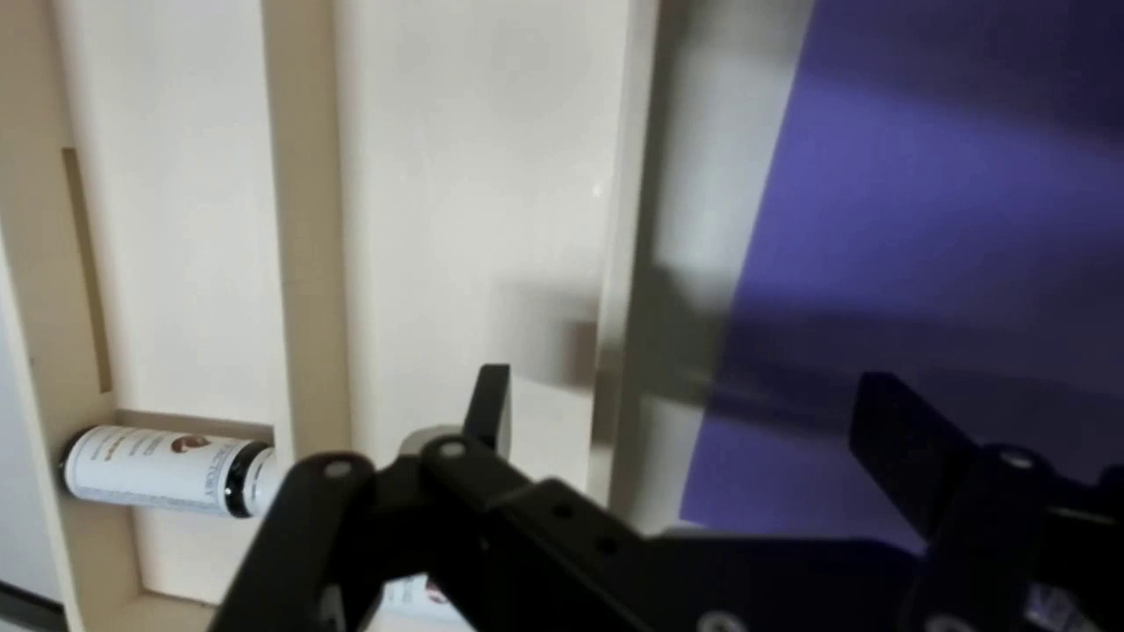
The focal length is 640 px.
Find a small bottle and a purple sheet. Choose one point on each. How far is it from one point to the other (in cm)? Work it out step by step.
Small bottle: at (130, 466), depth ≈ 20.1 cm
Purple sheet: at (934, 270), depth ≈ 16.2 cm
Offset in the image plane ≈ 23.5 cm
Depth offset = 20.1 - 16.2 = 3.9 cm
Straight-line distance = √(offset in the image plane² + depth offset²) = √(23.5² + 3.9²) = 23.8 cm
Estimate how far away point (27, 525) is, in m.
0.251
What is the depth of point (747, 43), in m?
0.157
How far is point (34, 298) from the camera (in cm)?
19.6
